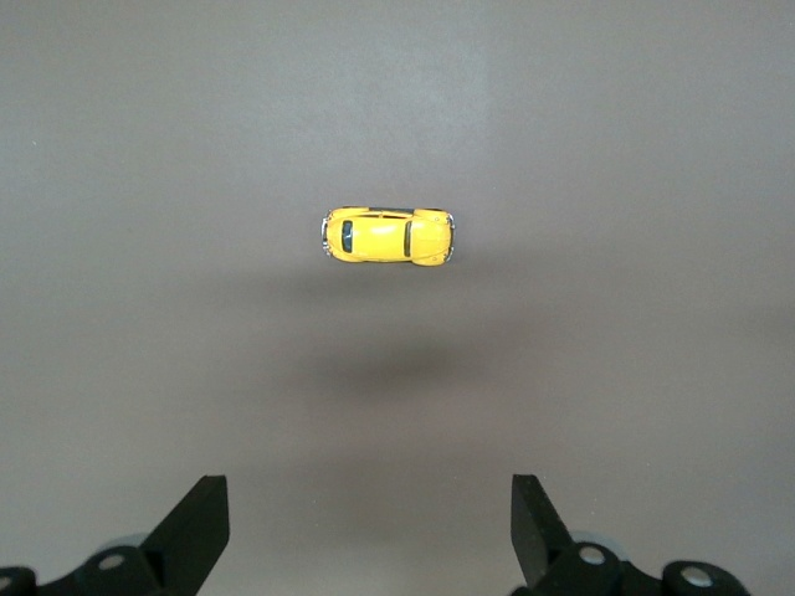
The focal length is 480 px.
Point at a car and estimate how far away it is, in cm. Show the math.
Pixel: (388, 235)
Opposite edges: (322, 233), (452, 238)
Size in the image = √((452 − 322)² + (238 − 233)²) = 130 px
Real size ≈ 10.8 cm
Depth = focal length × real size ÷ size in the image = 480 × 10.8 ÷ 130 = 39.9 cm
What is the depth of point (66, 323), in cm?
43.3
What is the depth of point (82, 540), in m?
0.488
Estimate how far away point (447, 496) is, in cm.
48.3
